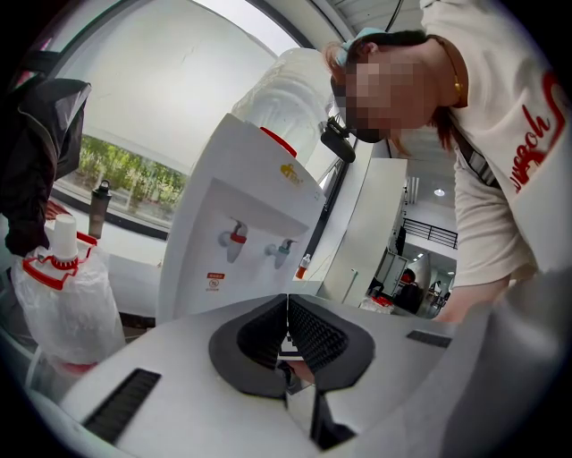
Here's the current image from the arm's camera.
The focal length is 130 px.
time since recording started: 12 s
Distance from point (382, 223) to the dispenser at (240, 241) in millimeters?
1287 millimeters
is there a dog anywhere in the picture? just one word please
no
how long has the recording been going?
12 seconds
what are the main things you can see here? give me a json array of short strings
["water dispenser", "large clear water jug", "person in a white t-shirt", "black gripper fingers", "window with a blind", "dark bag", "dark drink bottle", "clear plastic bag"]
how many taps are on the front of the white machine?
two
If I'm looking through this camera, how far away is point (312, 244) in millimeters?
1514 millimeters
